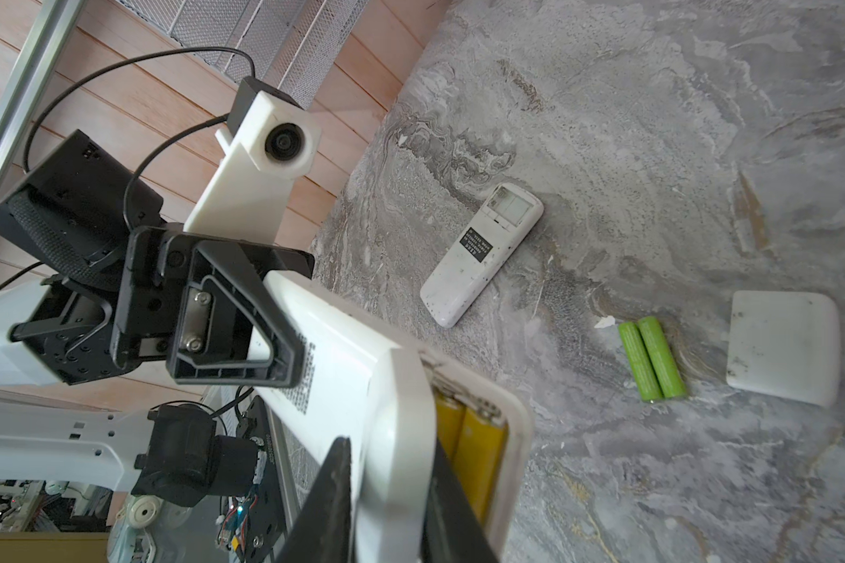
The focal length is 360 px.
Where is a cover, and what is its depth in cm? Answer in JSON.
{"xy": [786, 346], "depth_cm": 17.1}
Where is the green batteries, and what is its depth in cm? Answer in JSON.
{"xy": [657, 356], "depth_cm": 20.3}
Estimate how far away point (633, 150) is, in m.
0.270
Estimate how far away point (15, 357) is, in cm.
24.4
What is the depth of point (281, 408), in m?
0.147
